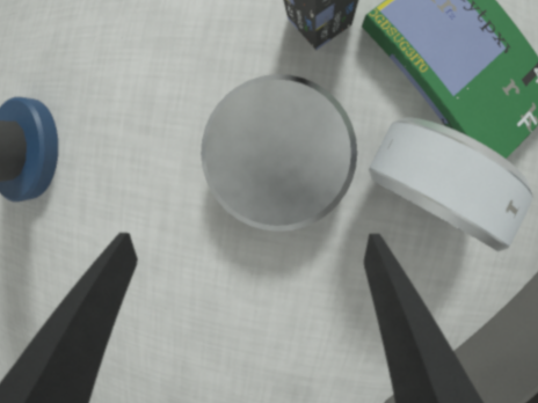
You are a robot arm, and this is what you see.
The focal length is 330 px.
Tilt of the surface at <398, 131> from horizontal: 75°
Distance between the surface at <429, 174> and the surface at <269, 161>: 8.1 centimeters
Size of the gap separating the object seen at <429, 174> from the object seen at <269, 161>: 0.7 centimeters
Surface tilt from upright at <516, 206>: 65°
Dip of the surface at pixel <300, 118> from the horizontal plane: 0°
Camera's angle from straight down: 12°
